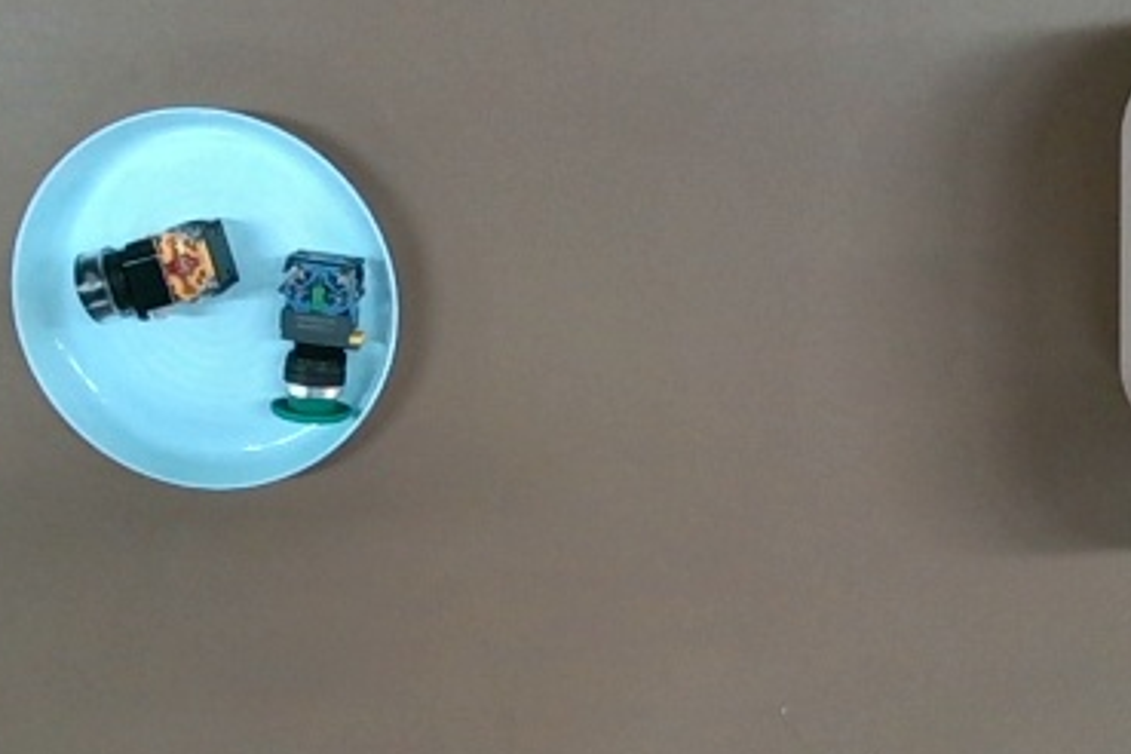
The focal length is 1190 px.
- Determine whether the blue plate is wider than 9.3 cm.
A) Yes
B) No
- A)
- The blue plate is how far from the camera?
A) 17.4 cm
B) 31.9 cm
C) 58.3 cm
- C)
